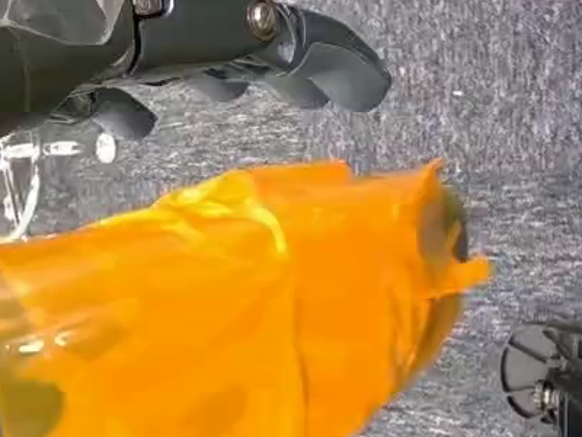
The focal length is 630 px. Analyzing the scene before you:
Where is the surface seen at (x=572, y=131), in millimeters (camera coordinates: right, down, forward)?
(250, -76, 589)

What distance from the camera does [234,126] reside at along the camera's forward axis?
81.3 cm

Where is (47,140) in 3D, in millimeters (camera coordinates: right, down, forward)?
(-412, -132, 1025)

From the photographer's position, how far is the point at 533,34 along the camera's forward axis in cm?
60.1

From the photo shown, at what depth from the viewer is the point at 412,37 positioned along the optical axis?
2.192 ft

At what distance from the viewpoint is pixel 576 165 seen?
0.589 meters

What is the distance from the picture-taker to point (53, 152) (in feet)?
3.351

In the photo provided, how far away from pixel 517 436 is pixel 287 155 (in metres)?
0.399

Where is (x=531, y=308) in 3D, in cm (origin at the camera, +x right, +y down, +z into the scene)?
(23.0, 8.7, 62.0)

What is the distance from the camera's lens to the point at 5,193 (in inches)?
42.19

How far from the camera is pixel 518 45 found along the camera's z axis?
610 millimetres

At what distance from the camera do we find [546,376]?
0.568m

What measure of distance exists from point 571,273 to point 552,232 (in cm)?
4.1

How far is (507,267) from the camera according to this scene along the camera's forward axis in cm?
63.0
